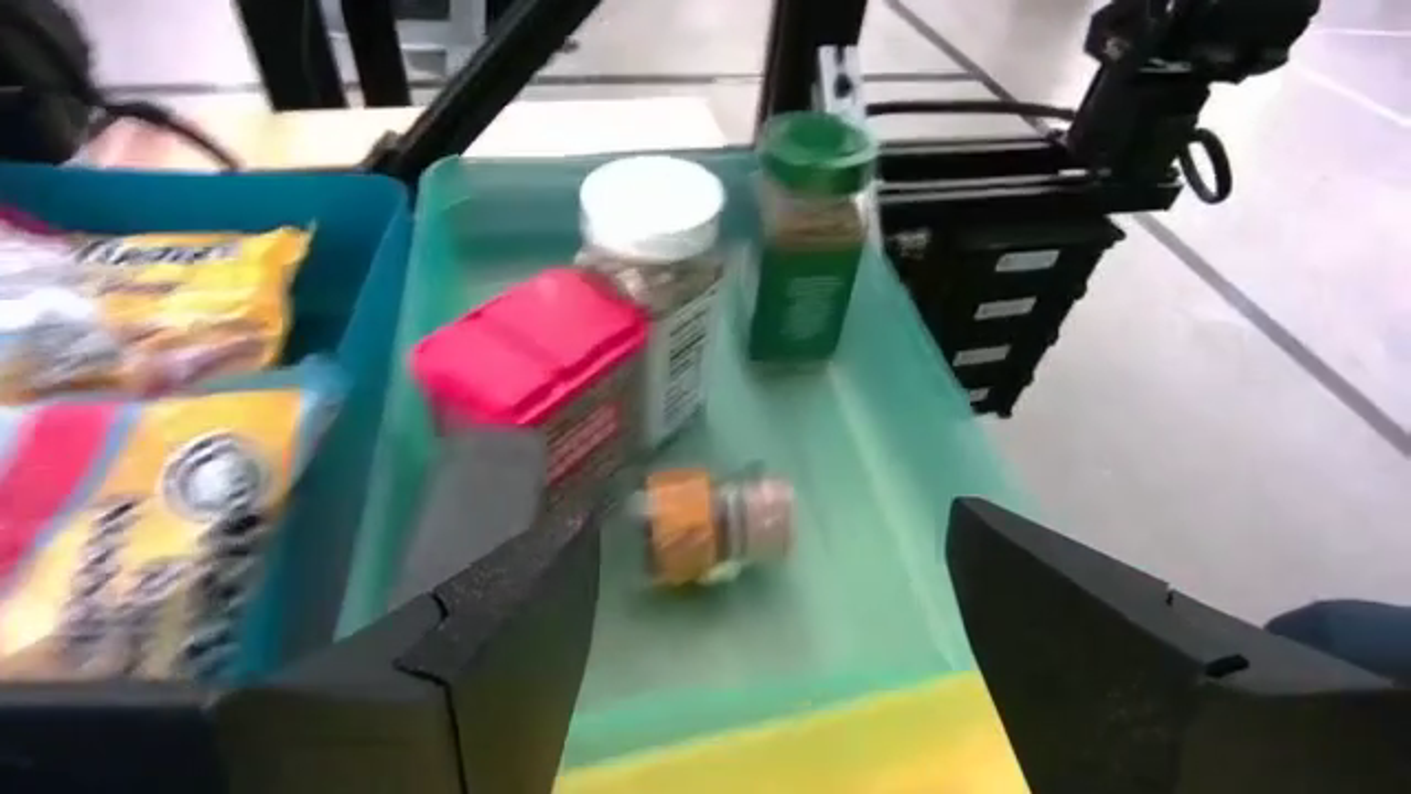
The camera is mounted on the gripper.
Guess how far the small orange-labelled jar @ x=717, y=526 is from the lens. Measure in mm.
around 236 mm
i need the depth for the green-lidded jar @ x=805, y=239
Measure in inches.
around 10.9 in
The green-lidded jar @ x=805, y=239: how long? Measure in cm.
around 10.5 cm
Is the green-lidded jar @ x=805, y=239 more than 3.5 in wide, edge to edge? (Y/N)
N
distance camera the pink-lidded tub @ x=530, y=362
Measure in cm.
around 21.1 cm
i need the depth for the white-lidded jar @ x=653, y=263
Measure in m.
around 0.230 m
